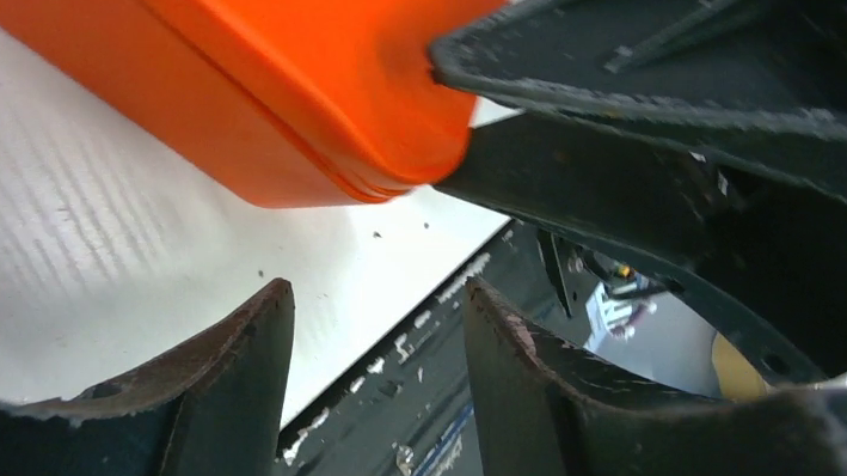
Distance the end effector must still advance to come level with the orange box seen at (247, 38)? [m] 0.011
The orange box, left of the hand or right of it? left
